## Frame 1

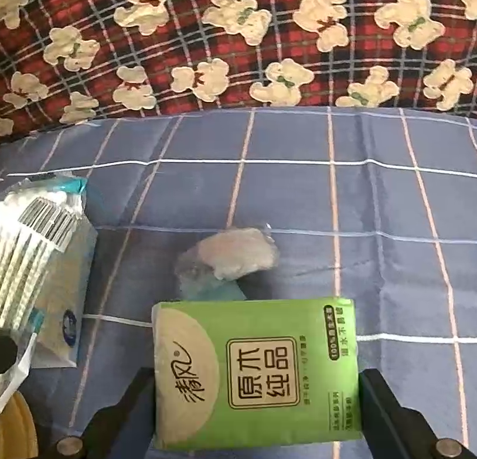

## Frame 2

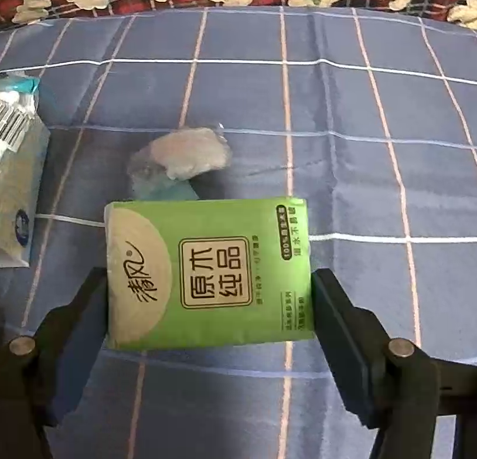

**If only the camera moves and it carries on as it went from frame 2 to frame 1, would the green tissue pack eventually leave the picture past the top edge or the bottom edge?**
The bottom edge

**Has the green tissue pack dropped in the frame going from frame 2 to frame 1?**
Yes

